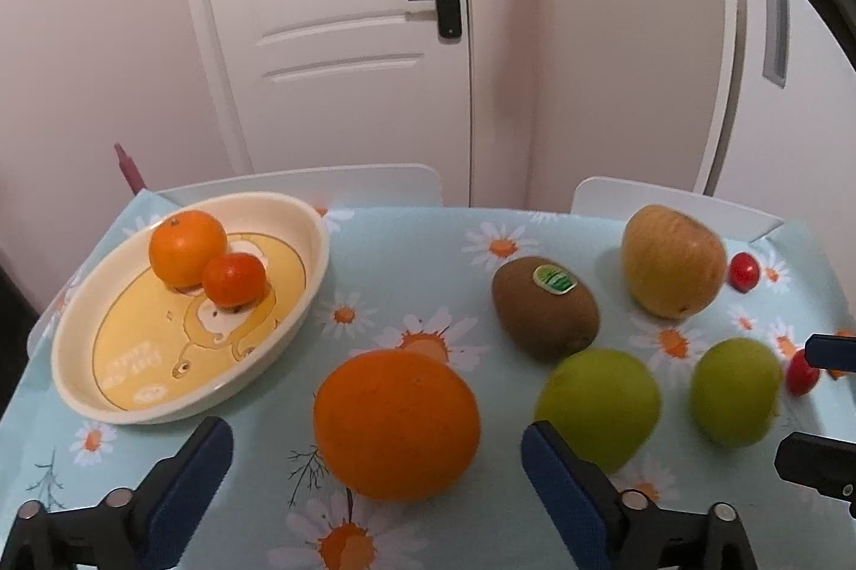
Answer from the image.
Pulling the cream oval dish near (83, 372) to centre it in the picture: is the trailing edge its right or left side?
left

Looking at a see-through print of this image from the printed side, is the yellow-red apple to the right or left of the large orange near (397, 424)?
right

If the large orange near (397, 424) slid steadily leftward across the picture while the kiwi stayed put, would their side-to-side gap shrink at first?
no

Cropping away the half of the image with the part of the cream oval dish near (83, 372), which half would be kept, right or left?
right

